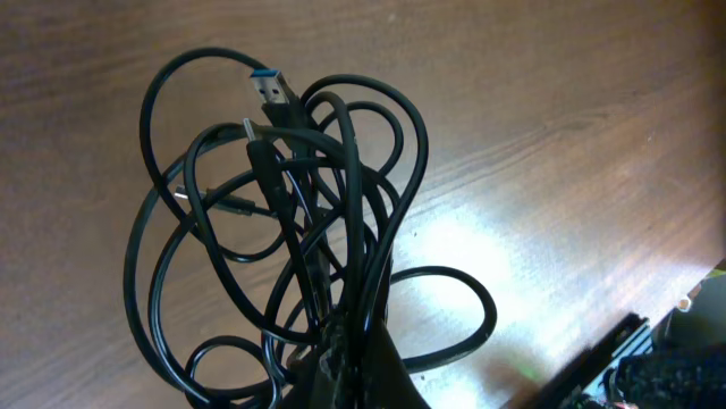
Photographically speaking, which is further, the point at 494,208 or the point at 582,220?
the point at 582,220

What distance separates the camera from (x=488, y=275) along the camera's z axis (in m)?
0.403

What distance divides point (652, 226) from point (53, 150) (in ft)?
2.379

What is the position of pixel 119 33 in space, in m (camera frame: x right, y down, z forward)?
(-0.150, -0.105, 0.224)

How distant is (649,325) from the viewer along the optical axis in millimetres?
552

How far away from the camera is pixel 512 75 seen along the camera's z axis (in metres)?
0.384

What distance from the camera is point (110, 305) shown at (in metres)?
0.239

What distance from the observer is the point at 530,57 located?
1.291 ft

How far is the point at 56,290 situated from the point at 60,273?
11 mm

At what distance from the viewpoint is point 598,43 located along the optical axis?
44.7 cm

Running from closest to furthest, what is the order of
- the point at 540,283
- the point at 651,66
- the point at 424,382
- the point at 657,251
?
the point at 424,382
the point at 540,283
the point at 651,66
the point at 657,251

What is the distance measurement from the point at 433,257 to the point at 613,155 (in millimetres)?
316

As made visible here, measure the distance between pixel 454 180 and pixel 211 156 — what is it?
0.223 meters

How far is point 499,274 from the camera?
41.2 cm

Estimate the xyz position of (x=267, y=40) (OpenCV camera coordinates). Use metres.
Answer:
(-0.070, -0.119, 0.265)

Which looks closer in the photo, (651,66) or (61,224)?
(61,224)

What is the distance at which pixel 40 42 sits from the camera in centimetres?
20.8
